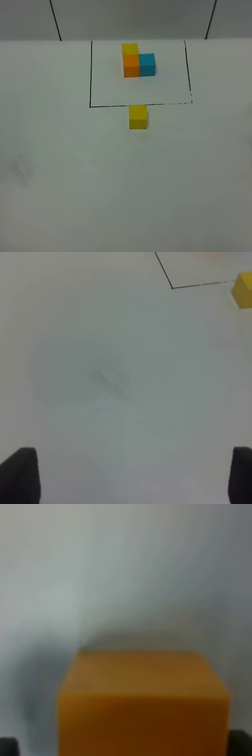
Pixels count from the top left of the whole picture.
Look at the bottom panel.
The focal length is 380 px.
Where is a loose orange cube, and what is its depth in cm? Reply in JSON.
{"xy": [143, 718], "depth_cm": 9.5}
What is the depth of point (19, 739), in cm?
14.4
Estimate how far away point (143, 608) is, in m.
0.131
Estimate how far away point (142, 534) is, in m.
0.126
